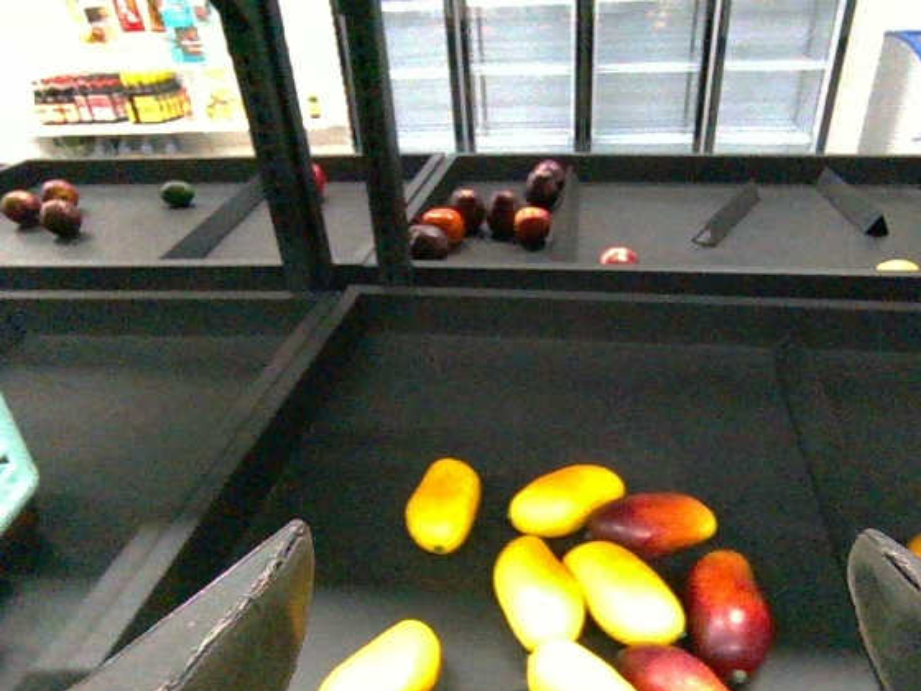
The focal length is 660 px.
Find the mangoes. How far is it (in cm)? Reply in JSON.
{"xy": [568, 593], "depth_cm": 53.3}
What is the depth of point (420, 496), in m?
0.650
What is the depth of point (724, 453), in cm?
74.7
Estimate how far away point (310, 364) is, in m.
0.814
